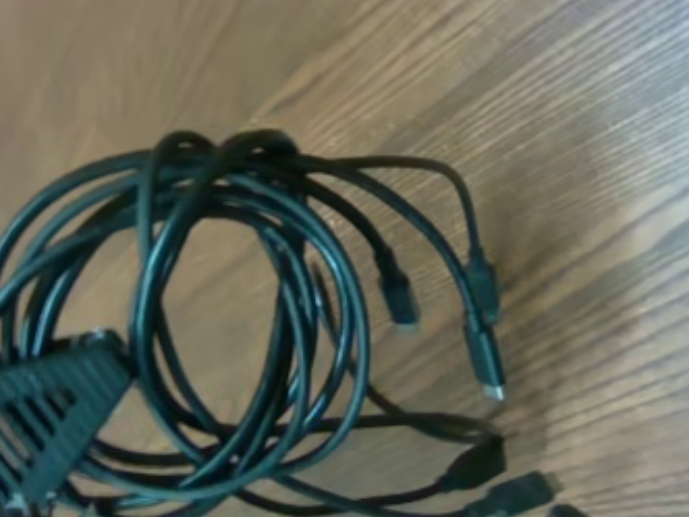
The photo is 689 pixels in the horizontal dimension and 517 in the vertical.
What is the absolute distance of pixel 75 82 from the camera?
0.628m

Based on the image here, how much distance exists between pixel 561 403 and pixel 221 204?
0.691ft

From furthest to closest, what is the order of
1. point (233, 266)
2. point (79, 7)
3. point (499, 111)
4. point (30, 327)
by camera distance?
1. point (79, 7)
2. point (233, 266)
3. point (499, 111)
4. point (30, 327)

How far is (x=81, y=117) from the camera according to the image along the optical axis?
0.628 metres

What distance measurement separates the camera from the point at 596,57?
0.295 meters

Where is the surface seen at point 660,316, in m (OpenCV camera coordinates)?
(0.132, 0.025, 0.288)

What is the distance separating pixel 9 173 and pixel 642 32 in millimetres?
720

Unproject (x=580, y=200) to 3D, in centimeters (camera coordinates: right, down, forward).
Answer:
(10.4, -2.5, 30.7)

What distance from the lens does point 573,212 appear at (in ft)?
1.015

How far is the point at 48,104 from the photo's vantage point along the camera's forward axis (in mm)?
676

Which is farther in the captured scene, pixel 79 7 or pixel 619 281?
pixel 79 7

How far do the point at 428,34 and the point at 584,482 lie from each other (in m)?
0.233

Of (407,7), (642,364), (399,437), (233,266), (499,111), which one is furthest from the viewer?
(233,266)

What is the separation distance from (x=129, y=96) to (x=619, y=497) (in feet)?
1.528

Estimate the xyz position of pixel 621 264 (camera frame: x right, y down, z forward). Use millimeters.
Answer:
(119, 3, 297)

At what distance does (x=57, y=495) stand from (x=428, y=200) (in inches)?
9.41

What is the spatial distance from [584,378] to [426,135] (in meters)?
0.144

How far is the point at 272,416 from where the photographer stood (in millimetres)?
197

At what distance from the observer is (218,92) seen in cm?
47.7

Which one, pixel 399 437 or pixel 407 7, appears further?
pixel 399 437

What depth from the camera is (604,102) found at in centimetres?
29.5

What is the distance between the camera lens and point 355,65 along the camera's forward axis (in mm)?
388
